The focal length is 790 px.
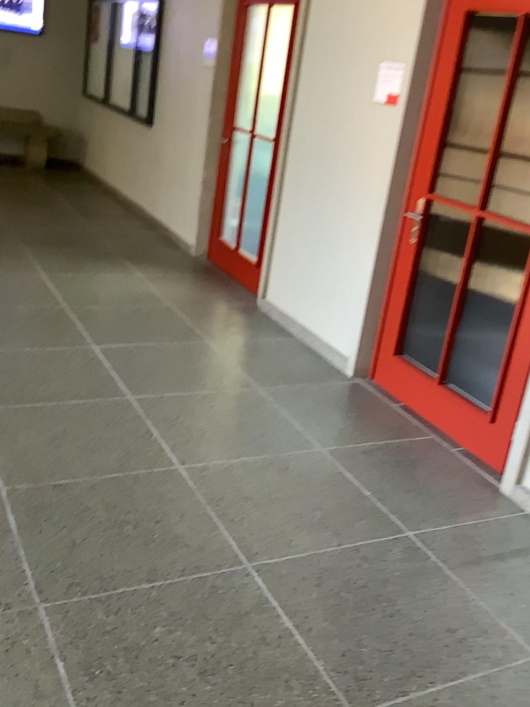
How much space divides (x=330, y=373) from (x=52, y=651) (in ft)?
8.28

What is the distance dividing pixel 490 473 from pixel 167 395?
5.06 ft

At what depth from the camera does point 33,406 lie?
350cm

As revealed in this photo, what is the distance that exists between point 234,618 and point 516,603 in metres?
0.97

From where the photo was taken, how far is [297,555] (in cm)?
277

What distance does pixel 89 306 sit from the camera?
15.8 feet

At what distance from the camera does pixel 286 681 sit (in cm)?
222

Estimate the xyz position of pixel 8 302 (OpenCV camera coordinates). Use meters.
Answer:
(-1.50, -0.30, 4.65)

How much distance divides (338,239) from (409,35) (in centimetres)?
122

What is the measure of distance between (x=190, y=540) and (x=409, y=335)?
76.5 inches

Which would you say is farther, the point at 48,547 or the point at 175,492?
the point at 175,492

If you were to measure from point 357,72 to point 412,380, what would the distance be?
178 centimetres

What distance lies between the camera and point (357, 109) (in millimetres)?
4419

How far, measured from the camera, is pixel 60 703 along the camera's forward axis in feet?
6.69

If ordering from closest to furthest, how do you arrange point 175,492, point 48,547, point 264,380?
1. point 48,547
2. point 175,492
3. point 264,380

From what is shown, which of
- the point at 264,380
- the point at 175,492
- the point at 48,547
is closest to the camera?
the point at 48,547

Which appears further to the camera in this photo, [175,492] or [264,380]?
[264,380]

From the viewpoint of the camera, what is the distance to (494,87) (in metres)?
3.71

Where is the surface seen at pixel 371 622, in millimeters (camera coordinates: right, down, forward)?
(334, 835, 2494)

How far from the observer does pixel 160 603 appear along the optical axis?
2.44 meters

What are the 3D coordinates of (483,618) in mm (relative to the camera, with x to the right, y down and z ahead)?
(708, 857, 2582)

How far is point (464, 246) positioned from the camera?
372 centimetres
